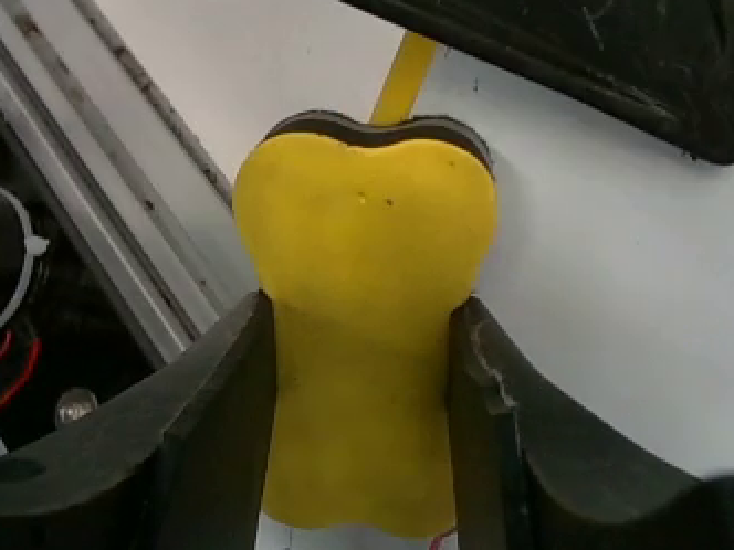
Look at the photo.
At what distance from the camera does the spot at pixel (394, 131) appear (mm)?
130
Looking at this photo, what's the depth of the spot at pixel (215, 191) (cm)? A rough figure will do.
36
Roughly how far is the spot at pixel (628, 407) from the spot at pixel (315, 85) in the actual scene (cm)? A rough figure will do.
20
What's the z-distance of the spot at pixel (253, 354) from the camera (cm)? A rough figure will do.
13
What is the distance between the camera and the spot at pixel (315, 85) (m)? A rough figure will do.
0.34
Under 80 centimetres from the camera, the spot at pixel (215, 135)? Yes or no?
yes
